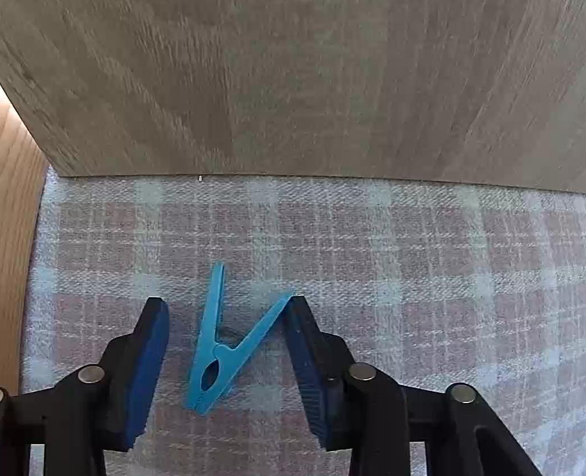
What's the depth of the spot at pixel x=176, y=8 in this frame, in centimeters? The camera is 20.1 cm from the spot at pixel x=176, y=8.
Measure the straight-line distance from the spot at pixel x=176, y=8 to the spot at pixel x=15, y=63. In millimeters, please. 166 mm
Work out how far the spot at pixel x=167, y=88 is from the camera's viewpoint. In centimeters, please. Somewhere near 27.5 cm.
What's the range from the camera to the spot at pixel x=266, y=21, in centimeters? It's about 22.3 cm away.
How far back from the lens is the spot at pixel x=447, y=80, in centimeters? Its depth is about 28.0 cm.
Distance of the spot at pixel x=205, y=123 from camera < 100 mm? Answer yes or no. No.
